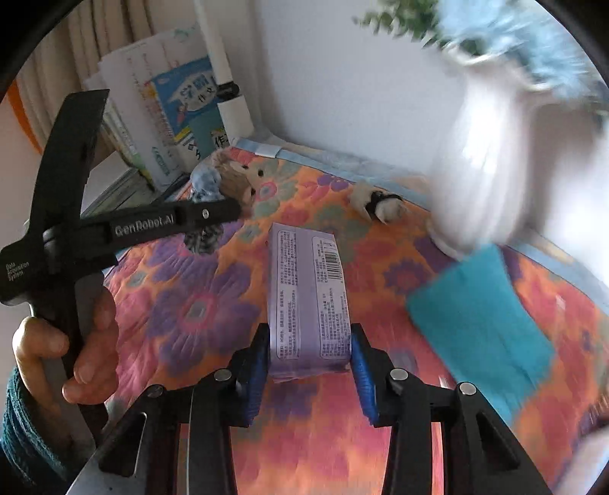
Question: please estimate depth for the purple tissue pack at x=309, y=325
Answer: Roughly 10.9 centimetres

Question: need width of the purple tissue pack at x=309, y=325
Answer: Roughly 4.0 centimetres

